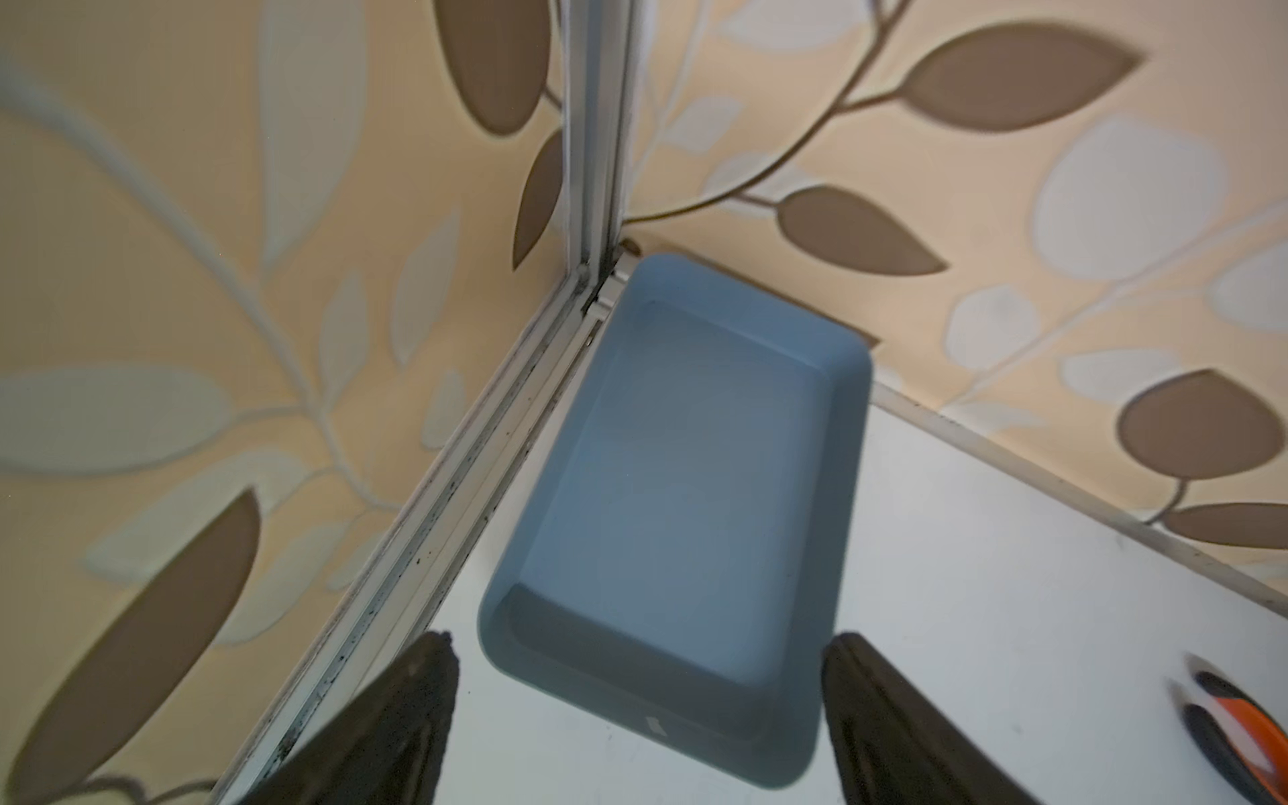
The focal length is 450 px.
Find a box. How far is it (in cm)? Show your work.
Position in the image: (669, 488)
Endpoints: (625, 728), (809, 311)
Size in the image = √((809 − 625)² + (728 − 311)²) = 456 px
True size ≈ 29.4 cm
Distance from the camera = focal length × true size / size in the image = 450 × 29.4 / 456 = 29.0 cm
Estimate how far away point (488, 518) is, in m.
0.313
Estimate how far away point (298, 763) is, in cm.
6.1
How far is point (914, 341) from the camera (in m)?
0.380
